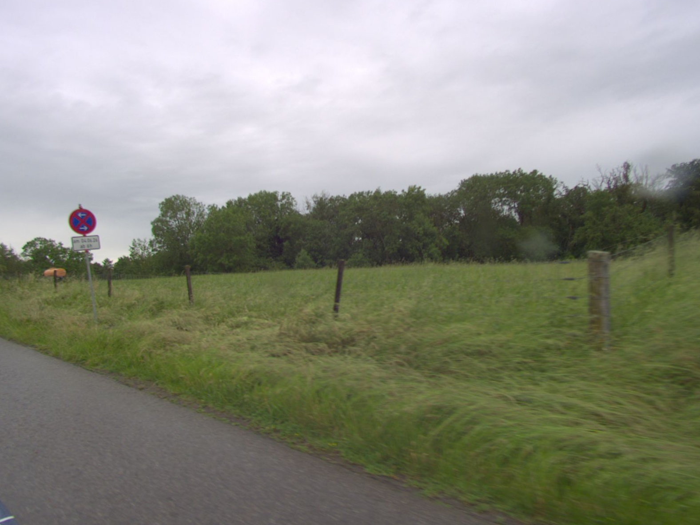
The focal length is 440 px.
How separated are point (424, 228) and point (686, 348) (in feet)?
254

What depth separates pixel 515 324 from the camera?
17.4 feet

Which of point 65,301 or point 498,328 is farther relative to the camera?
point 65,301

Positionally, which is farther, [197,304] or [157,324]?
[197,304]

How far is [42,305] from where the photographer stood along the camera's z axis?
12.5 meters

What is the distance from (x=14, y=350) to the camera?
8189mm

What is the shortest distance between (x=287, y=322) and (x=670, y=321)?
510 cm

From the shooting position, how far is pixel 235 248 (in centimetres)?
7182

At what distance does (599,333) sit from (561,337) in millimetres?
413

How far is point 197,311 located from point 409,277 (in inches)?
242

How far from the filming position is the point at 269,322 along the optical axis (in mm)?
7533

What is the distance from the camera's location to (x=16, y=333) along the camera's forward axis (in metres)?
9.68

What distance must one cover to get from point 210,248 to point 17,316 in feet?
203

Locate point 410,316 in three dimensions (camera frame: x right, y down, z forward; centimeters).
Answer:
(79, 69, 589)

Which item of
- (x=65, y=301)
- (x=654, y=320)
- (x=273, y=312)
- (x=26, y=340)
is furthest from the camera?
(x=65, y=301)

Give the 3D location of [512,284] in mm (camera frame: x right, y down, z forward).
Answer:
(3798, 491, 10693)

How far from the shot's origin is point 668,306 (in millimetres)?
5689

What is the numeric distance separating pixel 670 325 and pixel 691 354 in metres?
0.58

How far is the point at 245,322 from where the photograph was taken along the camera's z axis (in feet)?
25.1

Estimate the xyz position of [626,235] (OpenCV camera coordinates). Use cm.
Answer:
(4103, -393, 6913)

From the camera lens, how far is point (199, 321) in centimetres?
860

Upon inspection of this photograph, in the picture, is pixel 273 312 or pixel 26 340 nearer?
pixel 273 312

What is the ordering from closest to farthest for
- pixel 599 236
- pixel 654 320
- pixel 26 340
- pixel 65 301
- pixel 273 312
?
pixel 654 320 < pixel 273 312 < pixel 26 340 < pixel 65 301 < pixel 599 236
